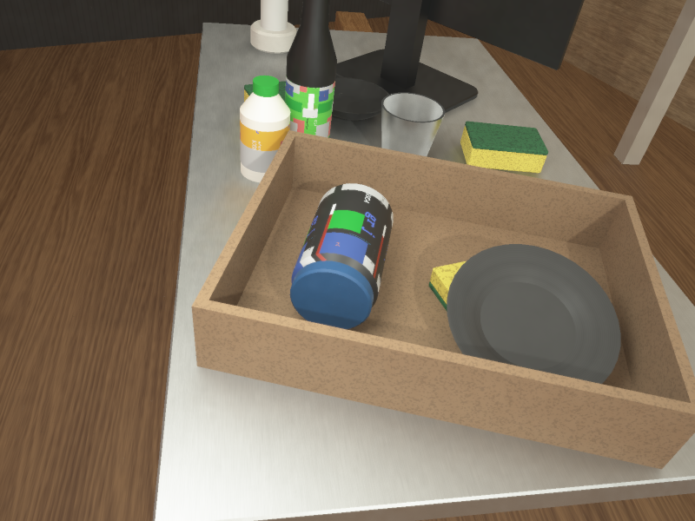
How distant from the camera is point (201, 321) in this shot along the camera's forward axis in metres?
0.47

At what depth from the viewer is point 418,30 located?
90.1 cm

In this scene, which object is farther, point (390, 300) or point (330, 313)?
point (390, 300)

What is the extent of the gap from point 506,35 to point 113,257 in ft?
4.39

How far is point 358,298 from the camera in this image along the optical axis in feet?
1.68

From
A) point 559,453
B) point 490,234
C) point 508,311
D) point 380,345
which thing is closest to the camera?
point 380,345

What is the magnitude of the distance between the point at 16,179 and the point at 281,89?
4.999 feet

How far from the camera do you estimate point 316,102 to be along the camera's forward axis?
2.294 feet

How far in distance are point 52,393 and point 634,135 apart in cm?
234.4

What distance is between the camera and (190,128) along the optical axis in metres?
2.36

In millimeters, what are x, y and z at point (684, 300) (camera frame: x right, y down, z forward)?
(374, 45, 647)

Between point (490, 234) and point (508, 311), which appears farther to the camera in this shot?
point (490, 234)

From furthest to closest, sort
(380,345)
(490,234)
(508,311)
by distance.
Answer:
1. (490,234)
2. (508,311)
3. (380,345)

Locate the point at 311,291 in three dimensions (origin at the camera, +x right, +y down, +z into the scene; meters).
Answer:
(-0.032, 0.027, 0.518)

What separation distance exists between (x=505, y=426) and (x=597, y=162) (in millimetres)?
2319

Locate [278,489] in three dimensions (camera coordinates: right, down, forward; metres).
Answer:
(-0.051, 0.170, 0.432)

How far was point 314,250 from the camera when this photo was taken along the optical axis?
20.52 inches

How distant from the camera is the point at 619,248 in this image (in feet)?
2.09

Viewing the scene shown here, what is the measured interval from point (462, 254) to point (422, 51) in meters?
0.61

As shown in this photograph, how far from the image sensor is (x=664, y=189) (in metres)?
2.41

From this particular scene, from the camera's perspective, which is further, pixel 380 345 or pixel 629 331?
pixel 629 331

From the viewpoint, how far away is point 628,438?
1.521 ft

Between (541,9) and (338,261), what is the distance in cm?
51.2
